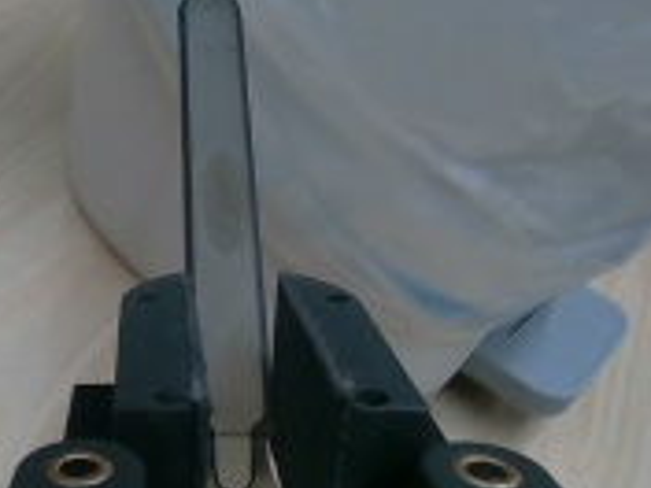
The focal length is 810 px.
checking depth order, the surface at [220, 175] or the surface at [157, 197] nearer the camera?
Closer: the surface at [220, 175]
Say the depth of the surface at [331, 463].
80 millimetres, roughly.
Tell me the distance from the viewpoint to the surface at [57, 205].
300 millimetres.
Depth estimate for the surface at [453, 12], please.
Its depth is about 171 millimetres.
Tell me how far it is between the surface at [638, 415] and the surface at [157, 197].
That's roughly 195 millimetres.
Estimate the camera's range to the surface at [638, 415].
Approximately 321 millimetres.
